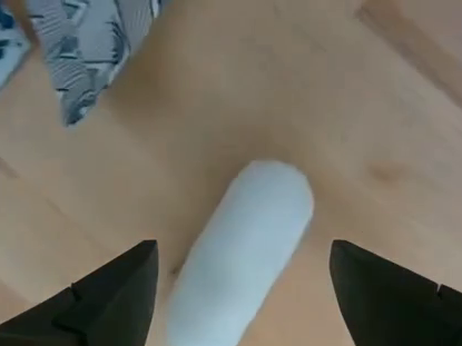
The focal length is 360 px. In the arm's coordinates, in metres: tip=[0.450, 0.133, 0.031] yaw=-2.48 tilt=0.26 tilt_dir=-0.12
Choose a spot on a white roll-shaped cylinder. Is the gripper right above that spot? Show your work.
White roll-shaped cylinder: pixel (236, 262)
Where the gripper would land: (259, 242)
Gap right in the picture ≈ -0.008 m
Gap up in the picture ≈ -0.007 m
Picture right, in the arm's axes = (cos(yaw), sin(yaw)) = (cos(-2.48), sin(-2.48)) = (-0.789, -0.614)
Picture up, in the arm's axes = (-sin(yaw), cos(yaw)) = (0.614, -0.789)
Move = gap right × picture right + gap up × picture up = -0.008 × (-0.789, -0.614) + (-0.007) × (0.614, -0.789) = (0.002, 0.010) m
Goal = tip + move = (0.450, 0.133) + (0.002, 0.010) = (0.452, 0.143) m
Distance to move = √(0.002² + 0.010²) = 0.010 m
Lined up (within 0.02 m)? 0.010 < 0.02, so yes
